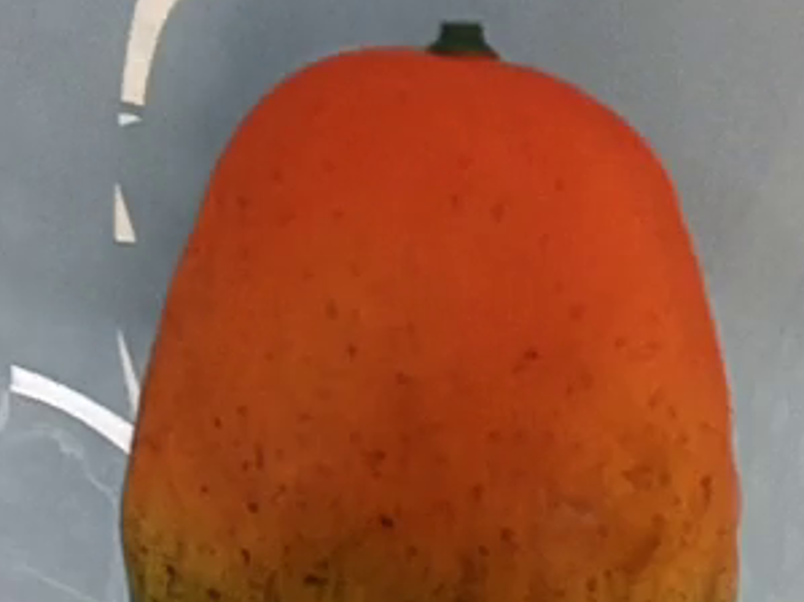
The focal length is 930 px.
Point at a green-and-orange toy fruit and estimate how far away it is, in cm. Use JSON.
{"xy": [428, 522], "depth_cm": 7.0}
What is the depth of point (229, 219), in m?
0.08
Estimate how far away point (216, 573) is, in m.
0.07
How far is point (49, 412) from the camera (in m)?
0.14
